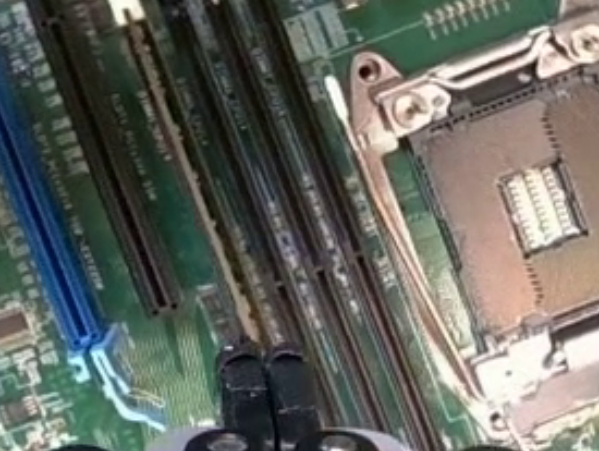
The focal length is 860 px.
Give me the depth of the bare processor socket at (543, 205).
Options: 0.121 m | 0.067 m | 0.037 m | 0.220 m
0.220 m
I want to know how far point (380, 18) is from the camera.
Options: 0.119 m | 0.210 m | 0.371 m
0.210 m
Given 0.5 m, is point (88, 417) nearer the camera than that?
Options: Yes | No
Yes
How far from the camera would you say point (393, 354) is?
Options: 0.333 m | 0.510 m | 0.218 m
0.218 m
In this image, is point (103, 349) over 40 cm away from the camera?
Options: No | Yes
No
